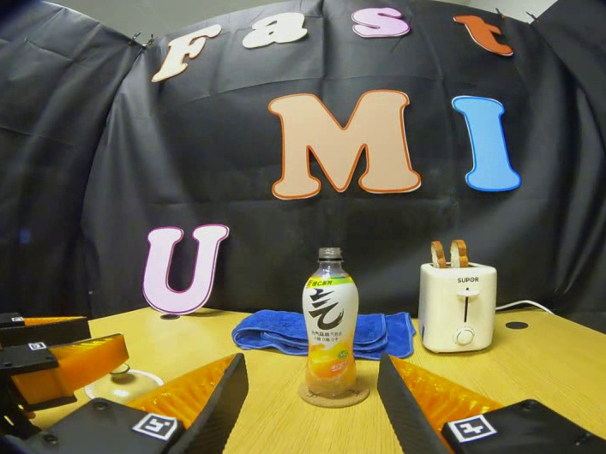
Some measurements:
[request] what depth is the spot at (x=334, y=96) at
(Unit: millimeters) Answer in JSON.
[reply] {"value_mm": 703}
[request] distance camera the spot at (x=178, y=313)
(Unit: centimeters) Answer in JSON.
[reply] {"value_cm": 70}
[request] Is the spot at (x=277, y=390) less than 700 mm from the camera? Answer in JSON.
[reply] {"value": true}
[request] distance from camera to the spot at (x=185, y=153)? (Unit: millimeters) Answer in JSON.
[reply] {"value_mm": 793}
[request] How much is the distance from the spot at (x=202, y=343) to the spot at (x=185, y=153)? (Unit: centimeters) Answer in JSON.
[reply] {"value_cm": 64}
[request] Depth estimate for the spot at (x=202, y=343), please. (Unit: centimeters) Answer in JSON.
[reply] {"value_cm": 49}
